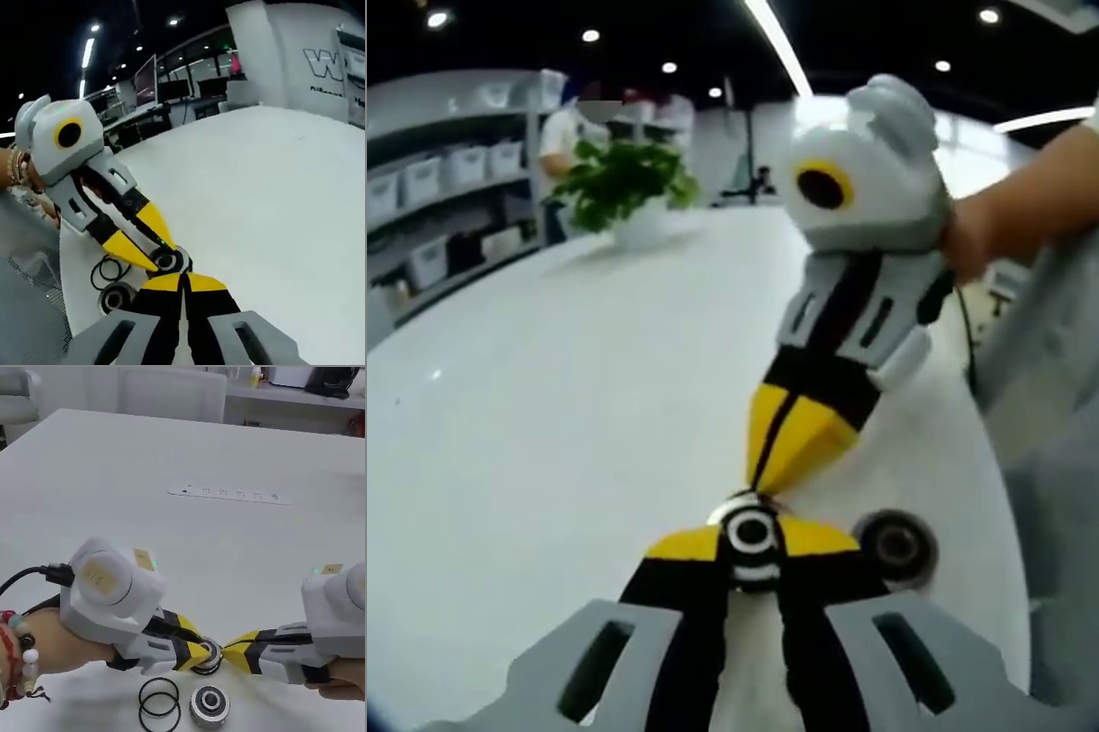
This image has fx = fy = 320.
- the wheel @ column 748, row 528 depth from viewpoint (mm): 125
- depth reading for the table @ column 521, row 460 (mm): 181
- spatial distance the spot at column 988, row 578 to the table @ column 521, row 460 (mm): 283
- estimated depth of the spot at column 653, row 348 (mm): 301
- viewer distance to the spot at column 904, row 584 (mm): 92
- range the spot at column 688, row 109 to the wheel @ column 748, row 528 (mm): 5004
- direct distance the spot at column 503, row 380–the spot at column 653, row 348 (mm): 162
